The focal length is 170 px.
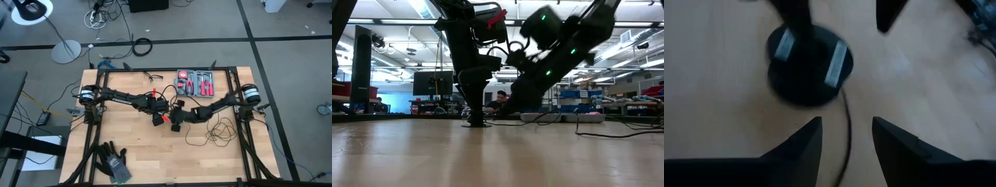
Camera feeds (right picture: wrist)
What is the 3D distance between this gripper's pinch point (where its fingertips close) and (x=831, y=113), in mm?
40

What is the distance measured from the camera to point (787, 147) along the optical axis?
0.065m

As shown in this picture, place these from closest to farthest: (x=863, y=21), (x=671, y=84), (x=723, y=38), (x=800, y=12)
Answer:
1. (x=800, y=12)
2. (x=671, y=84)
3. (x=723, y=38)
4. (x=863, y=21)

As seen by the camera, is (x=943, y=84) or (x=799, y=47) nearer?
(x=799, y=47)

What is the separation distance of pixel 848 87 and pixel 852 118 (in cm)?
3.1

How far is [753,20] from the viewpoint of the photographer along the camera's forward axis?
17.3 cm

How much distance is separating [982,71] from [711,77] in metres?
0.338

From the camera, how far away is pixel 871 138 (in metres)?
0.146

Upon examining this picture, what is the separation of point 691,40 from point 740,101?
0.073 meters

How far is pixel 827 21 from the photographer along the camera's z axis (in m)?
0.204

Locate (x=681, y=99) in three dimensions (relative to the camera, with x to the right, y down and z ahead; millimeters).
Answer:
(-107, 3, 120)

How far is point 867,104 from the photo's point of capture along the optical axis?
0.162 metres

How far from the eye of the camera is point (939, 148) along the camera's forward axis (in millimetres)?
161

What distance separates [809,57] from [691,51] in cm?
9.9

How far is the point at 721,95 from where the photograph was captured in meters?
0.128

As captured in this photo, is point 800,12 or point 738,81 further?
point 738,81

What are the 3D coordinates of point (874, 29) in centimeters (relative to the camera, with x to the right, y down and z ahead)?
(5.7, -8.5, 22.2)

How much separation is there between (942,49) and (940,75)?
5.7 cm

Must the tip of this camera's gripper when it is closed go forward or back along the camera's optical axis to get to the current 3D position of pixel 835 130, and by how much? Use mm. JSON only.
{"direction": "forward", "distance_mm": 31}

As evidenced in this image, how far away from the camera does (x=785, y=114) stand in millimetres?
135

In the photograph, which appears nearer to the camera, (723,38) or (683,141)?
(683,141)

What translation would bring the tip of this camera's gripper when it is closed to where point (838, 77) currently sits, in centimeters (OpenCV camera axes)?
(-0.5, -3.2, 2.7)

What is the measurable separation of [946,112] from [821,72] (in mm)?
151

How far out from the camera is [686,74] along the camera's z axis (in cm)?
12.8

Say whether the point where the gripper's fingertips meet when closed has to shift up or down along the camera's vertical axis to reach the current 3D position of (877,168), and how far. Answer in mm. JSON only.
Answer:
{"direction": "down", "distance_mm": 41}

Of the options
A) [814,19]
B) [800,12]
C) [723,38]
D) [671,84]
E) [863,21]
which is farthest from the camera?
[863,21]

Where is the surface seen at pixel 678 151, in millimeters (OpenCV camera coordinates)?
(-96, 36, 105)
